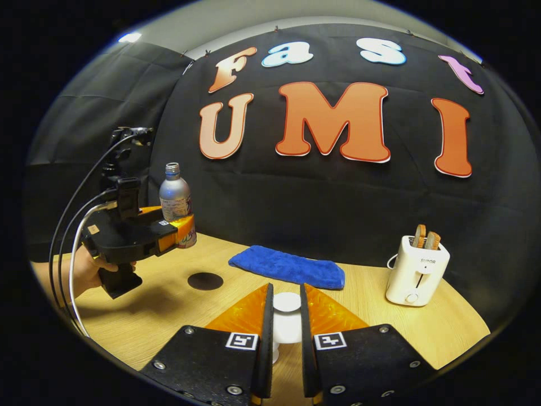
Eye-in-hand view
If I'm looking through this camera, how far away is pixel column 190, row 144? -> ~0.816 m
Compute the depth of pixel column 157, row 298 in camera coordinates. -> ~0.298 m
Distance of pixel column 431, row 221 from the lens? -> ~0.375 m
Estimate the distance from the camera to pixel column 430, row 254. -> ~0.241 m
Could you estimate how far pixel column 159, row 305 is from the camera? -> ~0.273 m
From where this photo was taken, how far away is pixel column 287, row 202? -> ~0.606 m
Pixel column 196, row 309 — depth? -> ~0.294 m
